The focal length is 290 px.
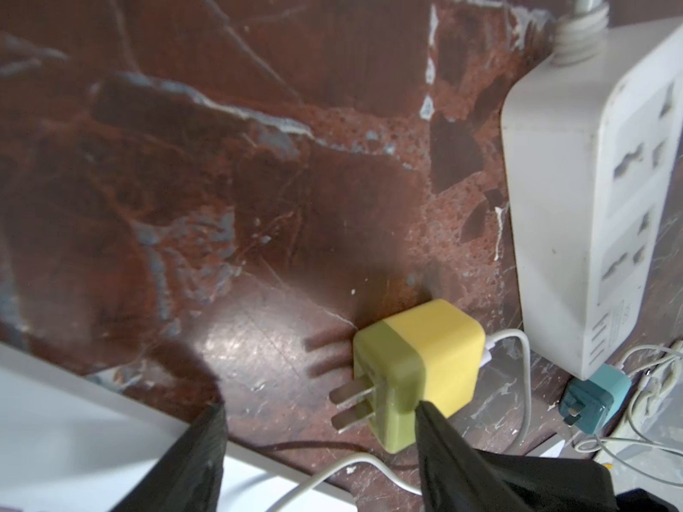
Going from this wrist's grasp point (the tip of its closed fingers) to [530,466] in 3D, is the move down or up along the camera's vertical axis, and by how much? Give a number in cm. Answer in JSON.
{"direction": "down", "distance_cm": 5.2}

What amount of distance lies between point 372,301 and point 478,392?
0.122 m

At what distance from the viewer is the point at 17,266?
2.24 inches

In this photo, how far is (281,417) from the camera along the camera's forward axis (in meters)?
0.112

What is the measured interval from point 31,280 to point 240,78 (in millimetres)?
64

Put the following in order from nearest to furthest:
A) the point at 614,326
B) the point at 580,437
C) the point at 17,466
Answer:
the point at 17,466 → the point at 614,326 → the point at 580,437

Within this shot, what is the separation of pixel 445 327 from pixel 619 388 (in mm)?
247

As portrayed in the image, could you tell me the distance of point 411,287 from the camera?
0.121m

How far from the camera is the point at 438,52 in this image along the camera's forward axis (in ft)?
0.290

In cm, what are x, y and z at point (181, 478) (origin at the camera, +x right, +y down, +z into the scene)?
(-3.8, 4.9, 6.5)

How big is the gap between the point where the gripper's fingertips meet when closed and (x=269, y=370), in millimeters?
23

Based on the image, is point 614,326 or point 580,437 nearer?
point 614,326

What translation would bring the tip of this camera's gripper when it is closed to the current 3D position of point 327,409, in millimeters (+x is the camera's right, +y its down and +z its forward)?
(1, 12, 28)

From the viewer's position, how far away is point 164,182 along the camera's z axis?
65 millimetres

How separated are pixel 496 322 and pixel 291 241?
134 mm

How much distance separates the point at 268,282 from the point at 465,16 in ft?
0.314

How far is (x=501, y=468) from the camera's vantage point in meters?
0.158

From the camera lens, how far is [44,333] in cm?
6.4

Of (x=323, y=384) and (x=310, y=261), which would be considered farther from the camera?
(x=323, y=384)

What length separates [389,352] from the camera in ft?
0.332

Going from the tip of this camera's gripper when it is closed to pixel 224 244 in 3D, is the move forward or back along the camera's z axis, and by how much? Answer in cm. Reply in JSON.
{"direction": "back", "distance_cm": 1.8}

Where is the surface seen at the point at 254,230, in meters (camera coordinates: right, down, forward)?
(-0.025, -0.007, 0.080)

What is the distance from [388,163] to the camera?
3.70 inches

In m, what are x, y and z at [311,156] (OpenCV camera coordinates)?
(-0.009, -0.026, 0.081)

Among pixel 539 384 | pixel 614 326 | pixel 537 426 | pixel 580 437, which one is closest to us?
pixel 614 326

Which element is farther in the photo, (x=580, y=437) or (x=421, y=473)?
(x=580, y=437)

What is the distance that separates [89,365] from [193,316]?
1.08 inches
